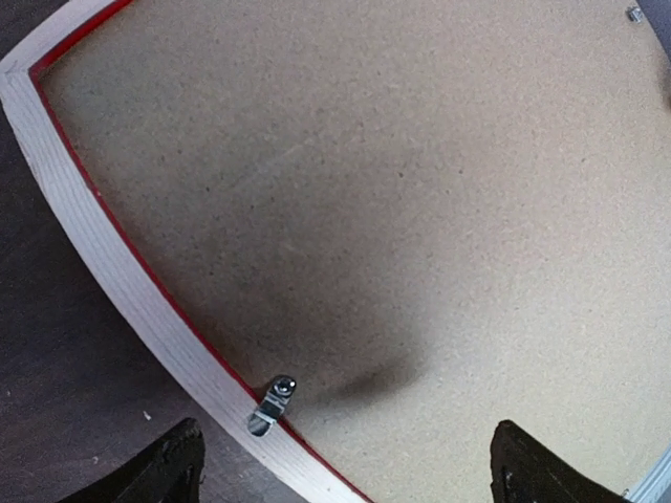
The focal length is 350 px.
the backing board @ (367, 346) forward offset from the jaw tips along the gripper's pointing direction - 0.03 m
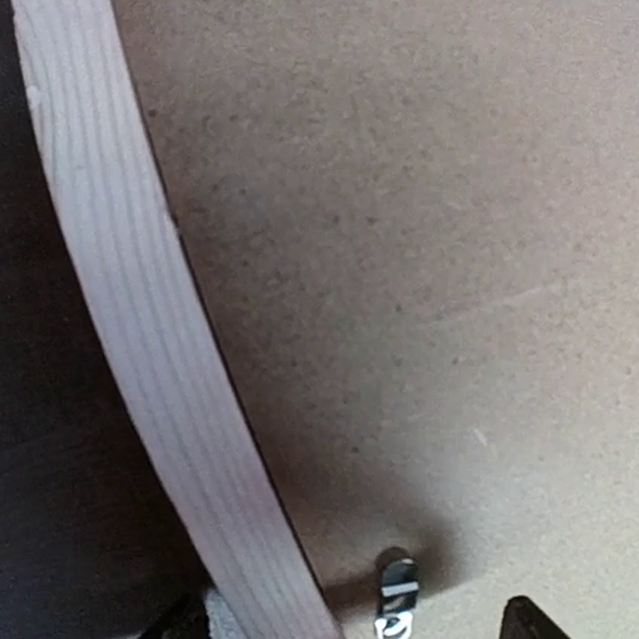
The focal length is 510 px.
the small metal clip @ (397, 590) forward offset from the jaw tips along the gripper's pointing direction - 0.02 m
